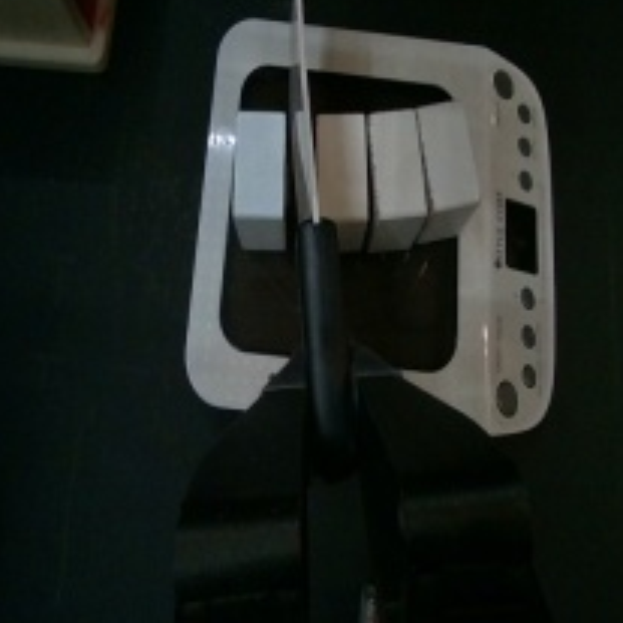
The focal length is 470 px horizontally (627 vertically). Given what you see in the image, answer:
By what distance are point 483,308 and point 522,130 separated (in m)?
0.075

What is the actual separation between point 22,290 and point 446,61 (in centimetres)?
23.4

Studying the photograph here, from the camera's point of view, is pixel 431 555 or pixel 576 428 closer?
pixel 431 555

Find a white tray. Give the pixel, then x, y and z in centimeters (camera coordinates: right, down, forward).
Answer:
(221, 356), at (-3.9, 1.5, 20.8)

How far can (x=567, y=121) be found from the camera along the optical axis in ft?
0.841

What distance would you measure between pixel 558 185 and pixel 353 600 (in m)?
0.193

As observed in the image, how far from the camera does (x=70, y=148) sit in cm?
25.3

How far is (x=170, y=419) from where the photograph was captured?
23.4 cm

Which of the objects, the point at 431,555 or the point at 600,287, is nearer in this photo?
the point at 431,555

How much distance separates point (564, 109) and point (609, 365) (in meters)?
0.108

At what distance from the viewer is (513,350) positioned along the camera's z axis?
0.213 metres

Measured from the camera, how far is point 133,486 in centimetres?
22.9

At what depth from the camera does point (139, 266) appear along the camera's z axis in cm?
24.4

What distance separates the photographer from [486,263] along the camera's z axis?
0.713 ft

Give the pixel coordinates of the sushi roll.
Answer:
(353, 176)

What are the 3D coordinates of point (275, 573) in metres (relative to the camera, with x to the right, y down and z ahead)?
(-0.005, 0.030, 0.072)

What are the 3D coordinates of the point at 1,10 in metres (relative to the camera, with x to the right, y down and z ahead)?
(-0.155, -0.113, 0.233)

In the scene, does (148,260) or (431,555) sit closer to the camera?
(431,555)

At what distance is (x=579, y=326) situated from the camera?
0.240 metres
